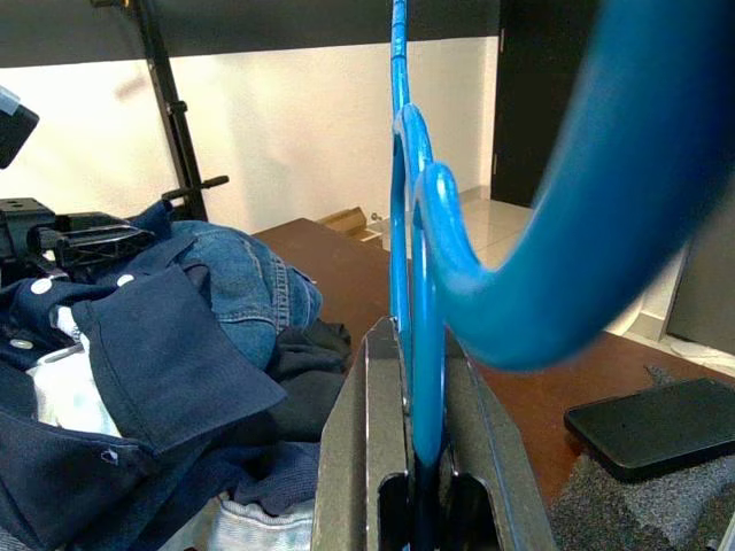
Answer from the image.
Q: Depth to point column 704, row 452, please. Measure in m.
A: 0.296 m
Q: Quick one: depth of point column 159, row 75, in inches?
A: 38.8 in
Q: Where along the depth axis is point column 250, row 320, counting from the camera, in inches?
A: 9.5 in
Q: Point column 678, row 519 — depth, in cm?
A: 26.1 cm
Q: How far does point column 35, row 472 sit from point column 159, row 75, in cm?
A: 101.7 cm
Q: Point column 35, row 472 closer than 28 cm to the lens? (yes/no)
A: Yes
